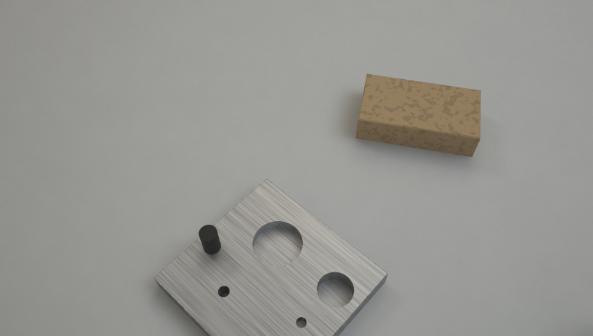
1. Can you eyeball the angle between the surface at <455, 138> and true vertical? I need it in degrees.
1°
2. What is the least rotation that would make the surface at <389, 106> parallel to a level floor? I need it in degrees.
0°
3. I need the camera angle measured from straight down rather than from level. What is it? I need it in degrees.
35°
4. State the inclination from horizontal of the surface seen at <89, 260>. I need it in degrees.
0°
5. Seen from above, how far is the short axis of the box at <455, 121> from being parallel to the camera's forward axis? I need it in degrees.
12°
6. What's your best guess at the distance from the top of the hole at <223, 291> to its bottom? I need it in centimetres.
1.0 cm
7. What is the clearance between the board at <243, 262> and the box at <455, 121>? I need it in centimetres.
7.1 cm
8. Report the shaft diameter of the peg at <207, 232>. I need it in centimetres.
1.0 cm
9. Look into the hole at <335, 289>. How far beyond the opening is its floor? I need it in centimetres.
1.0 cm
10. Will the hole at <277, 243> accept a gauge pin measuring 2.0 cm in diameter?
yes
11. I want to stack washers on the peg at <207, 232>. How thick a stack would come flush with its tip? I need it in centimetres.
1.7 cm
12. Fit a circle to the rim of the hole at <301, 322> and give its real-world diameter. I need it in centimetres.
0.6 cm
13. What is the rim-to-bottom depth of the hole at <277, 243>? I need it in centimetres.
0.7 cm
